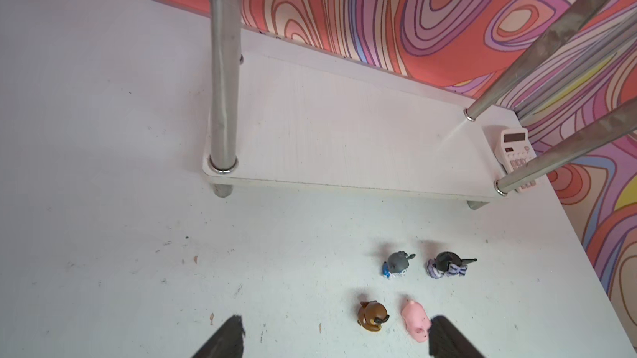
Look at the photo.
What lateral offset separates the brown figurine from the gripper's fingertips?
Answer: About 4.2 cm to the right.
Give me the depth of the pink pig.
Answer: I'd estimate 33.7 cm.
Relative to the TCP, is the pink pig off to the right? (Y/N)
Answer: Y
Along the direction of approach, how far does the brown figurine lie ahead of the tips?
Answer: About 14.6 cm, forward only.
